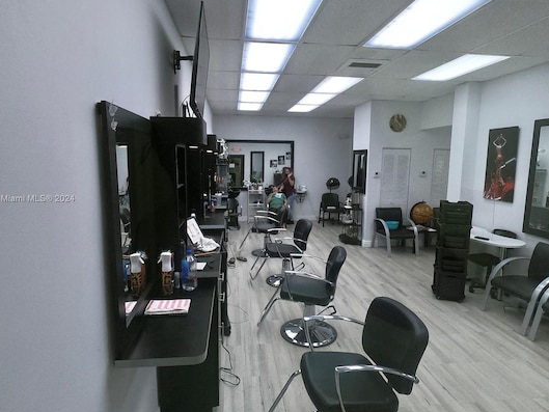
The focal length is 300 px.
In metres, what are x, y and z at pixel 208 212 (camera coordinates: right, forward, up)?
(-0.90, 4.11, -0.08)

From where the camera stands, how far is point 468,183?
4.80 metres

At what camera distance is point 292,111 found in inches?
294

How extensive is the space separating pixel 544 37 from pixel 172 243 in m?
3.86

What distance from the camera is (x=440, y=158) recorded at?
6468 millimetres

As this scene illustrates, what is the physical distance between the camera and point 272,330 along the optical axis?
10.5ft

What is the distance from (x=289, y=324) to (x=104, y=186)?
267 centimetres

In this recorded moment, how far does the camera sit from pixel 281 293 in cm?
286

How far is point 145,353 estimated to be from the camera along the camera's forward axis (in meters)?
1.25

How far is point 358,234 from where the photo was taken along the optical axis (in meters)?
6.75

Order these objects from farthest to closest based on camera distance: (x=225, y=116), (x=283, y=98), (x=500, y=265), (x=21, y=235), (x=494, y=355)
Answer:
1. (x=225, y=116)
2. (x=283, y=98)
3. (x=500, y=265)
4. (x=494, y=355)
5. (x=21, y=235)

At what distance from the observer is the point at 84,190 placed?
0.98 m

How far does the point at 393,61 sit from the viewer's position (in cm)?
359

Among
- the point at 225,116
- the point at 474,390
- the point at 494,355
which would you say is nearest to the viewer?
the point at 474,390

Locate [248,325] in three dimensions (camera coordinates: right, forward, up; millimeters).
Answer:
(-279, 3276, -1279)

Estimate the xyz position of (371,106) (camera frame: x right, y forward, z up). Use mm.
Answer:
(1937, 6021, 2005)

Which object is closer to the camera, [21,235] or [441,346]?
[21,235]

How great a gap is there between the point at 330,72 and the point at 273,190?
4318 millimetres

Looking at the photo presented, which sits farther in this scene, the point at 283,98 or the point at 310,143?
the point at 310,143

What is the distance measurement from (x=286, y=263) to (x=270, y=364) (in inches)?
63.9

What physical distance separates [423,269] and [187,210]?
431 cm

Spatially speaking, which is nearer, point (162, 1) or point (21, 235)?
point (21, 235)

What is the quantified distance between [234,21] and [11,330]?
106 inches
